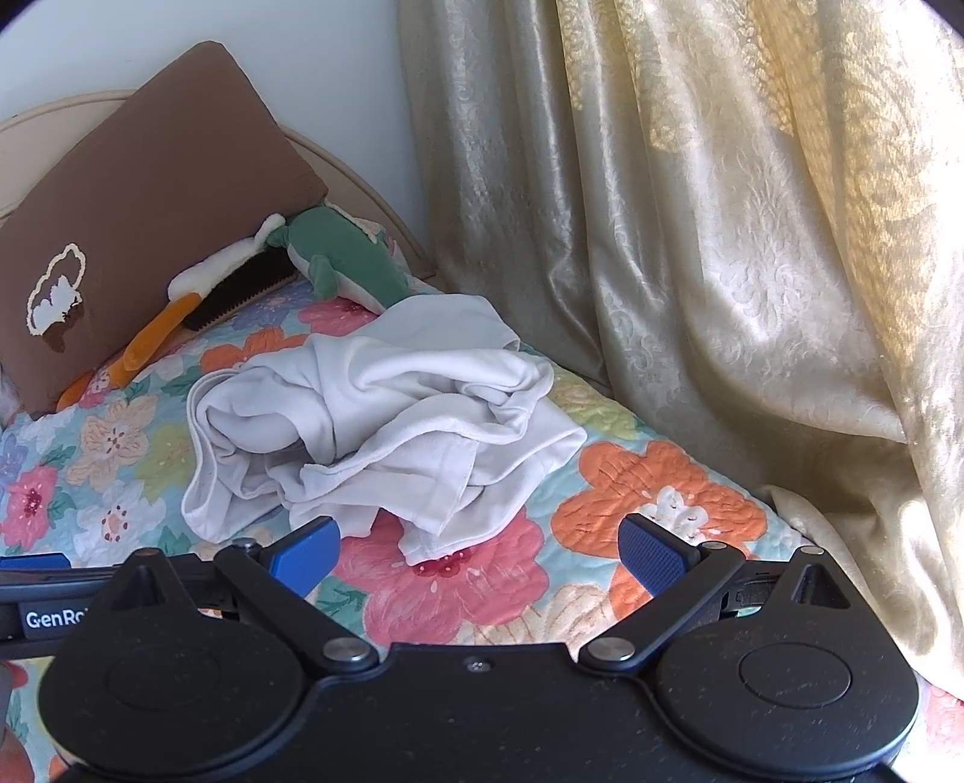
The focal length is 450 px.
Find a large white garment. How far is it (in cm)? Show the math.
Location: (413, 417)
Edge pixels: (331, 337), (417, 562)
Span in pixels = √((417 - 331)² + (562 - 337)²) = 241 px
True span ≈ 17.5 cm
Depth = focal length × true span / span in pixels = 450 × 17.5 / 241 = 32.7 cm
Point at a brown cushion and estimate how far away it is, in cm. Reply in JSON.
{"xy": [185, 170], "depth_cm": 48.7}
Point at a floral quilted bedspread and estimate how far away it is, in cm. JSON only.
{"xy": [95, 477], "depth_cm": 41.0}
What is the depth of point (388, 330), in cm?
48.4
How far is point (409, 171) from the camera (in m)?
0.944
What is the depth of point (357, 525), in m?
0.327
